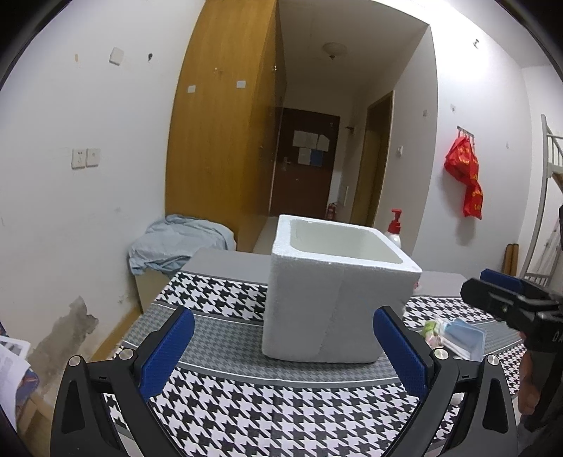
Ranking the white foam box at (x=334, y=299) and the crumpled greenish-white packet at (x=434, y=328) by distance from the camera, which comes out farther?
the crumpled greenish-white packet
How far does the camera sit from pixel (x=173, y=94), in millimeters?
1105 millimeters
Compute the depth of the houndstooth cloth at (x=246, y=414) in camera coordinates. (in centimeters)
18.4 centimeters
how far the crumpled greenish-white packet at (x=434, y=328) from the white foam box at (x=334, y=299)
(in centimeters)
24.7 centimeters
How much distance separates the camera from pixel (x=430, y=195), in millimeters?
1218 millimeters
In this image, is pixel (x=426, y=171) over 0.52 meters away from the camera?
yes
